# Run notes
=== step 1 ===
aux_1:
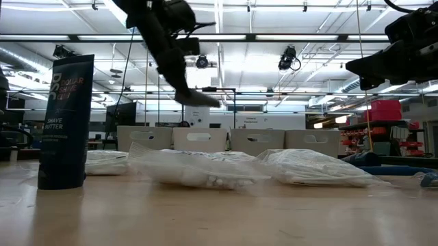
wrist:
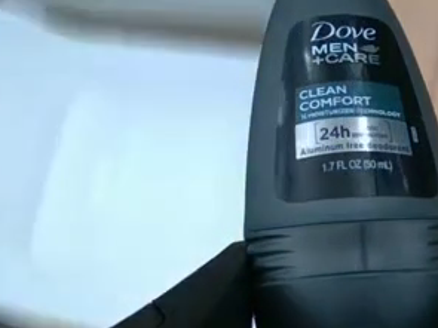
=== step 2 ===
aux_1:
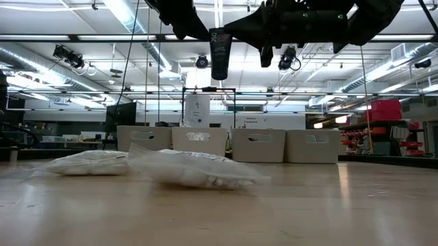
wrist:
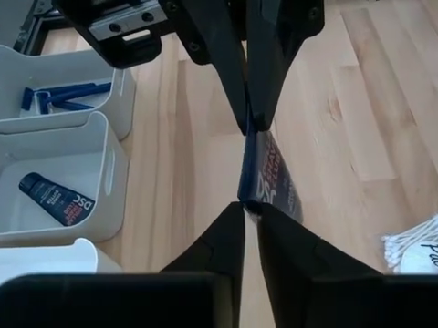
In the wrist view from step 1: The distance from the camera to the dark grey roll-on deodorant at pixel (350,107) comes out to nine centimetres.
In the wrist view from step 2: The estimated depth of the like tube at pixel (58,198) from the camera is thirty-six centimetres.
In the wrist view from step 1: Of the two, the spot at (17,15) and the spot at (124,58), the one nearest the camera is the spot at (17,15).
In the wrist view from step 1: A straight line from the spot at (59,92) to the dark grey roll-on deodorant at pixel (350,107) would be twenty-three centimetres long.
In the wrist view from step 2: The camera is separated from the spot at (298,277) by six centimetres.
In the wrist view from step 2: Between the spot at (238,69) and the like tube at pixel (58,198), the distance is thirty-three centimetres.
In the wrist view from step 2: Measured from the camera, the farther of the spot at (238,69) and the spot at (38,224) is the spot at (38,224).
